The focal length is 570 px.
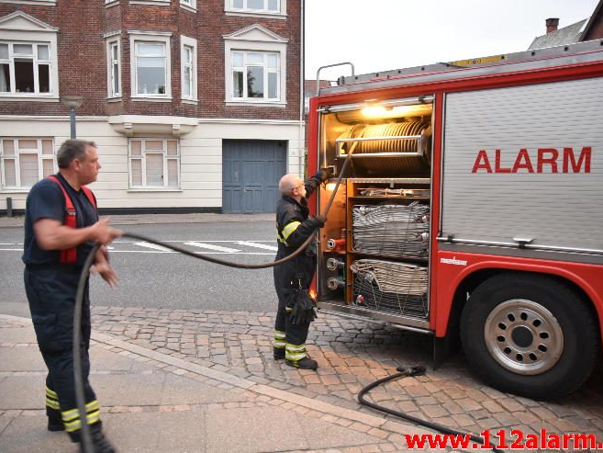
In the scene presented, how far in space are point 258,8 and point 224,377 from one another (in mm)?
20832

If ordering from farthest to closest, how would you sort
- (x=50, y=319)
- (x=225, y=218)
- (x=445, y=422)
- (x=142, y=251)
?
(x=225, y=218) → (x=142, y=251) → (x=445, y=422) → (x=50, y=319)

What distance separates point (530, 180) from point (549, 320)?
1.09 metres

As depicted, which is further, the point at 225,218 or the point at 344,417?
the point at 225,218

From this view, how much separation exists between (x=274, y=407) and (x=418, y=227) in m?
2.13

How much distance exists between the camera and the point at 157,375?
16.5ft

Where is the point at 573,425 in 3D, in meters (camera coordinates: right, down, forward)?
(1.96, 1.44, 4.13)

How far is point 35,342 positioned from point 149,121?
54.6ft

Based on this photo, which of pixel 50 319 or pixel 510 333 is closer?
pixel 50 319

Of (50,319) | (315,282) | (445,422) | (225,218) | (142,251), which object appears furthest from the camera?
(225,218)

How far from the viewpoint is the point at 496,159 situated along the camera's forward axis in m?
4.57

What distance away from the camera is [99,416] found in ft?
12.6

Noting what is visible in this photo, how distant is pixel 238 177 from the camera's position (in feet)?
78.0

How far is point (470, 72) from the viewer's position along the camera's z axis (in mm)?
4657

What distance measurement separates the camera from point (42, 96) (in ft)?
71.7

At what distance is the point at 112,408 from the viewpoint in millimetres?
4323

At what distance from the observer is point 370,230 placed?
5676 mm

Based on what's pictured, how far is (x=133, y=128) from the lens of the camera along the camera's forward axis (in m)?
21.5

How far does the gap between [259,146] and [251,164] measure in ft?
2.71

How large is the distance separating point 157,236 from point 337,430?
12480mm

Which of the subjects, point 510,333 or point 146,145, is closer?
point 510,333

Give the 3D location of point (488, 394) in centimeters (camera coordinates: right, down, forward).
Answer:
(154, 138, 470)

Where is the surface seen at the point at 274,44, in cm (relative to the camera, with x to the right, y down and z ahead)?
(-109, -743, 2327)
